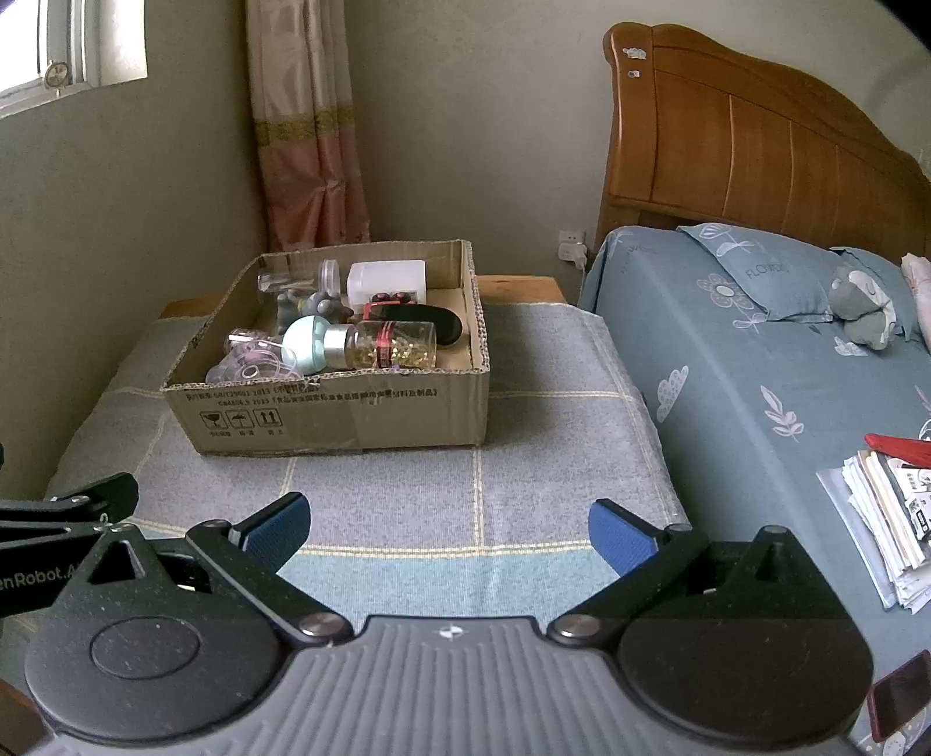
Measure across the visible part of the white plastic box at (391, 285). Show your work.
Real span ~ 8.4 cm
Edges: (347, 288), (426, 283)
Span in the image = sqrt((426 - 347)**2 + (288 - 283)**2) = 79 px
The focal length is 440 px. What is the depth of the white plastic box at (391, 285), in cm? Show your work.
Distance = focal length * real span / span in the image = 440 * 8.4 / 79 = 46.8 cm
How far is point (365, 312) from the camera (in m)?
0.41
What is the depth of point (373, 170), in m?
1.13
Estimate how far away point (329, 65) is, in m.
0.69
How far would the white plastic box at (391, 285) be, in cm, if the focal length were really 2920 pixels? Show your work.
Distance = focal length * real span / span in the image = 2920 * 8.4 / 79 = 310.5 cm
